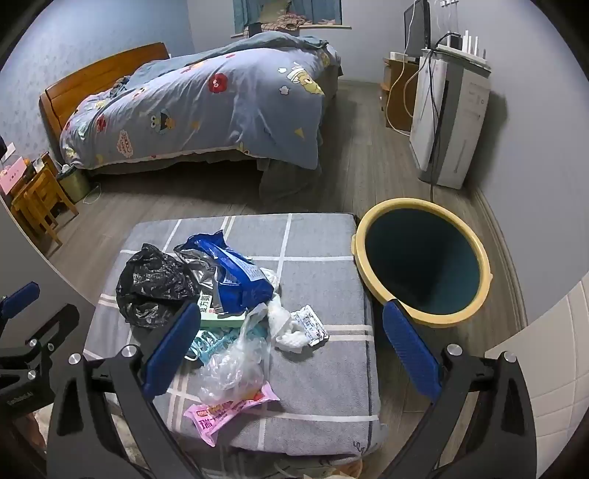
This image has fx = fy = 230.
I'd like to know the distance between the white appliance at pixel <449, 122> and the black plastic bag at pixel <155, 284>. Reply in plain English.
104 centimetres
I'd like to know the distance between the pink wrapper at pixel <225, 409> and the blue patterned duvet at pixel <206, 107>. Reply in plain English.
83 centimetres
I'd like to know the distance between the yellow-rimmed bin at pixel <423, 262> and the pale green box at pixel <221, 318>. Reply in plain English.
45 centimetres
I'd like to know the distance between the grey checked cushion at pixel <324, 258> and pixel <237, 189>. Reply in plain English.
66 centimetres
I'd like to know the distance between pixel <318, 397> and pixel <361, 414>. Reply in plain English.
6 centimetres
